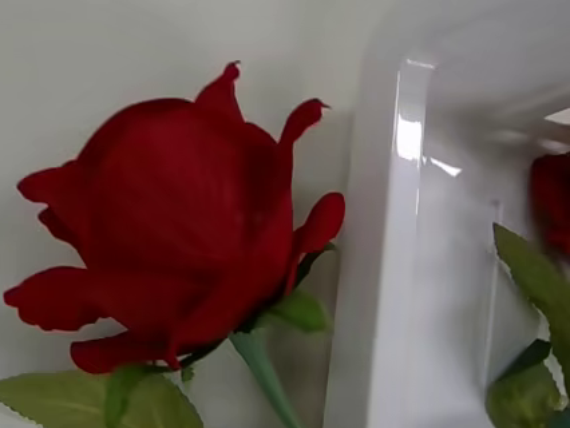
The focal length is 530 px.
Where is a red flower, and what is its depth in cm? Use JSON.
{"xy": [549, 179], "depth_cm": 20.7}
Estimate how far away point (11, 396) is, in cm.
15.4
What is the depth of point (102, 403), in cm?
15.8
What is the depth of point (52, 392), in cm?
15.6
